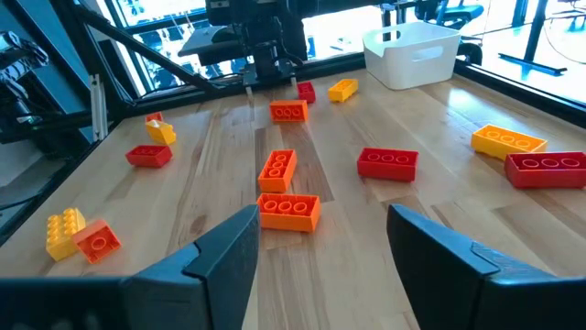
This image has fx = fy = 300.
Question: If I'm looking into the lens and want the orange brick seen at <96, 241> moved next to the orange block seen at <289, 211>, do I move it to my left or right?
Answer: left

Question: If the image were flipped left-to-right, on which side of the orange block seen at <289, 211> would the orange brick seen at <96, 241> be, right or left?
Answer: right

